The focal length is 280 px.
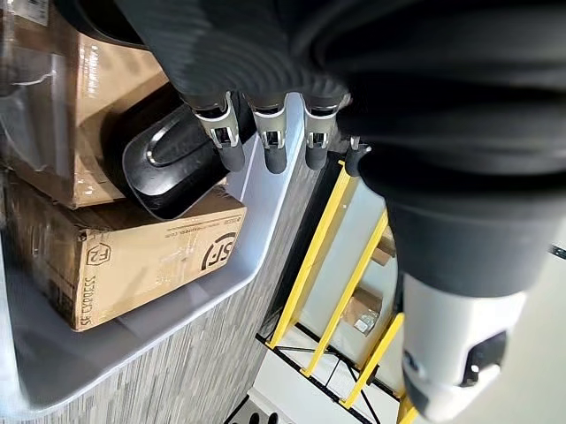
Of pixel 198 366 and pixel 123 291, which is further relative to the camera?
pixel 198 366

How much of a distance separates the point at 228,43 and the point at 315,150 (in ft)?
0.351

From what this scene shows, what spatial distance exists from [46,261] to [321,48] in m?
0.385

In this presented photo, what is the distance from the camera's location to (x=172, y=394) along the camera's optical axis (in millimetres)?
1328

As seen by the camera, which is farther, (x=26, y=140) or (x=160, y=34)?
(x=26, y=140)

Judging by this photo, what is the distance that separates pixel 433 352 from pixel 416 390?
0.020 meters

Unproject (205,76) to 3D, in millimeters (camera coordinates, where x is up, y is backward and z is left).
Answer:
(46, -85, 26)

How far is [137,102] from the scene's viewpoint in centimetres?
28.0

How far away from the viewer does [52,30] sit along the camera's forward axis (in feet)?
0.725

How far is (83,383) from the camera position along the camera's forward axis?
30.3 centimetres

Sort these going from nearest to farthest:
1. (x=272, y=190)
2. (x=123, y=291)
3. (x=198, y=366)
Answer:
(x=123, y=291) < (x=272, y=190) < (x=198, y=366)

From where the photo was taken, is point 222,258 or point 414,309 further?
point 222,258

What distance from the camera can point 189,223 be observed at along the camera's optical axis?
377 mm

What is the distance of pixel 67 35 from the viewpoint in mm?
220

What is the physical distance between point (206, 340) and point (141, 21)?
4.746 feet

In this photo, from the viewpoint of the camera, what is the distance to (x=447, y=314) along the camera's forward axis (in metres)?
0.067

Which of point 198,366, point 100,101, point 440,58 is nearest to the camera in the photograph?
point 440,58

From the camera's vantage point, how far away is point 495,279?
5.8cm

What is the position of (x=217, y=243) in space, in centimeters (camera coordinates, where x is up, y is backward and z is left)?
(-2.5, -45.0, 11.6)

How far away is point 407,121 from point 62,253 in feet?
1.192

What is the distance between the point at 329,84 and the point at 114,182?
29.7 cm

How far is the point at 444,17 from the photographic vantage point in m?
0.043

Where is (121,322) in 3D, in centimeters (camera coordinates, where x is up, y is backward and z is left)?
(-12.4, -36.3, 21.9)
